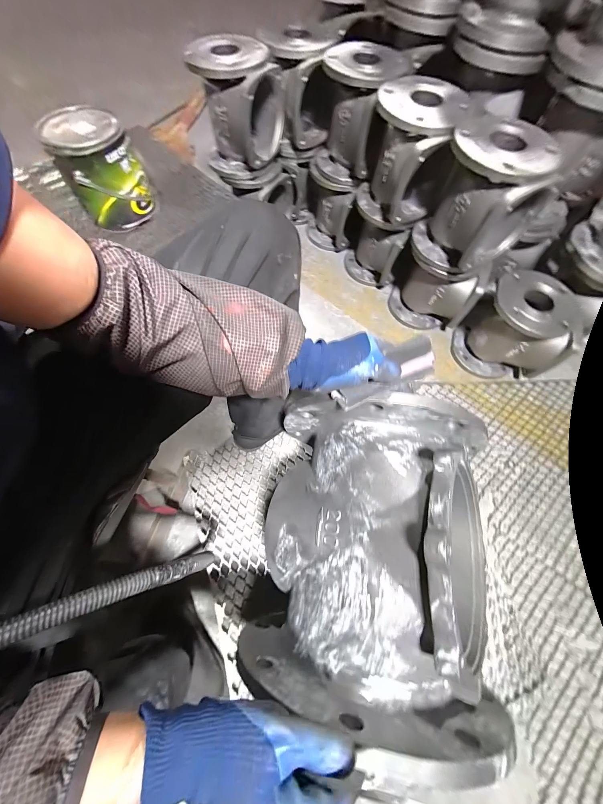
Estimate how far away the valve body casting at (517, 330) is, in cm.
69.2
